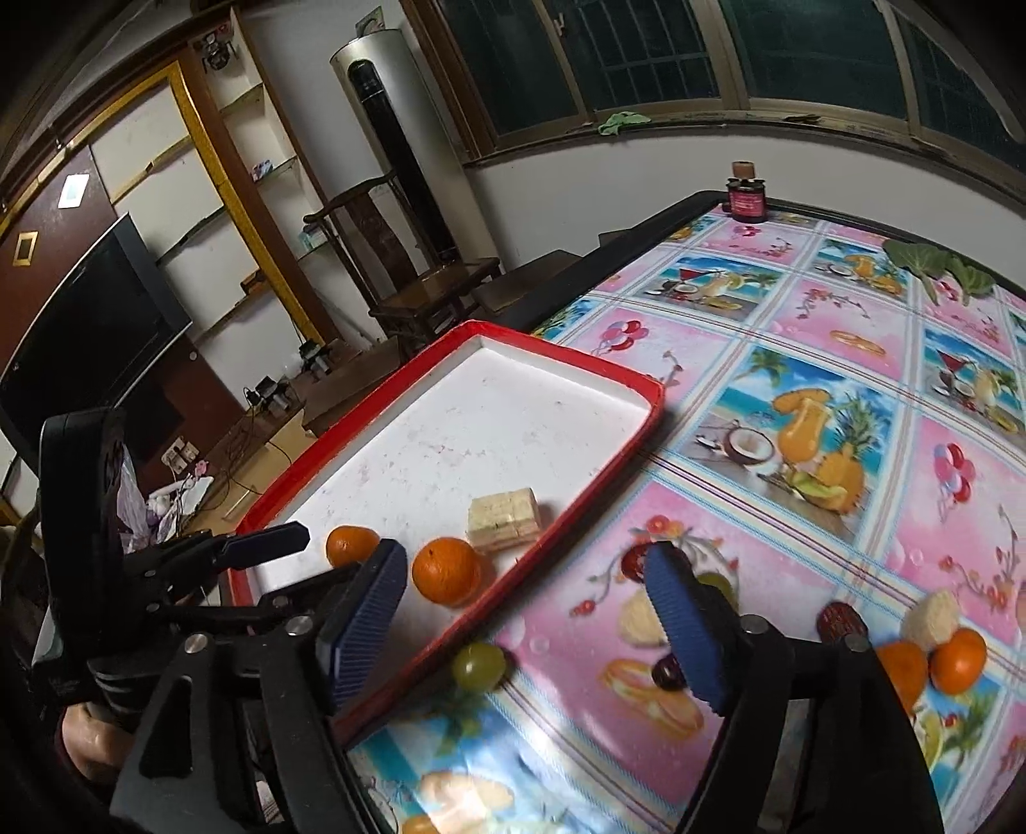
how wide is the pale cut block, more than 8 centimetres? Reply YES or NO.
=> NO.
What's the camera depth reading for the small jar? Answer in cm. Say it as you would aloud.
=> Forty centimetres.
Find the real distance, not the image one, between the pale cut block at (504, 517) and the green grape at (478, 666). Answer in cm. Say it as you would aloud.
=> Eight centimetres.
